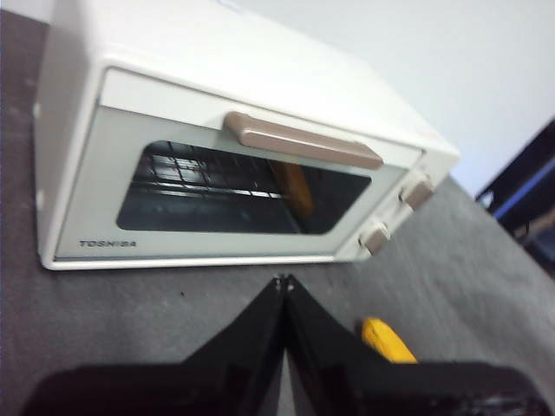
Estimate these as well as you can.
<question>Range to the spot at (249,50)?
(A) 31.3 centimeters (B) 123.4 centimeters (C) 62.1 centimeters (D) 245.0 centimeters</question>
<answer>(A) 31.3 centimeters</answer>
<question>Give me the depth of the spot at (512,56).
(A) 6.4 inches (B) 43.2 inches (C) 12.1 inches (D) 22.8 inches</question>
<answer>(B) 43.2 inches</answer>
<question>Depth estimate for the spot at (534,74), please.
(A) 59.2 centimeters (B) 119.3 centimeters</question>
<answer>(B) 119.3 centimeters</answer>
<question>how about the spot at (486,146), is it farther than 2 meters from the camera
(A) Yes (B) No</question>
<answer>(B) No</answer>
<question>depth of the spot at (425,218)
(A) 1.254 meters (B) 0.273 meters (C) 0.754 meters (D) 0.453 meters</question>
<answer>(C) 0.754 meters</answer>
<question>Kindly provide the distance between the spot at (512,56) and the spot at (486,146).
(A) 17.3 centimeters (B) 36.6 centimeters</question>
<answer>(B) 36.6 centimeters</answer>
